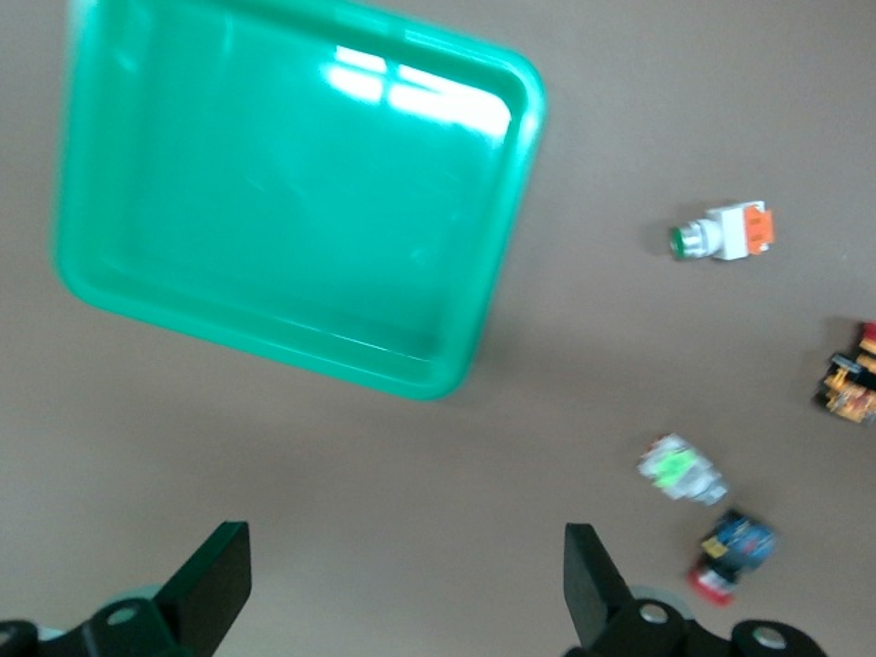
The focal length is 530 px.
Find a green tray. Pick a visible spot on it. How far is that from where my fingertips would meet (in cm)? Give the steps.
Where the fingertips would meet: at (408, 535), depth ≈ 16.4 cm
Green tray: at (293, 174), depth ≈ 41.2 cm
Ahead = object depth - fingertip depth = 41.2 - 16.4 = 24.8 cm
Right of the fingertips ≈ -10.6 cm
Down from the fingertips ≈ -18.7 cm
Distance = √(ahead² + right² + down²) = √(24.8² + (-10.6)² + (-18.7)²) = 32.8 cm
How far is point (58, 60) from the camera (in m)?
0.40
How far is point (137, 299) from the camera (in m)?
0.42
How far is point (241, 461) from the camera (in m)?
0.48
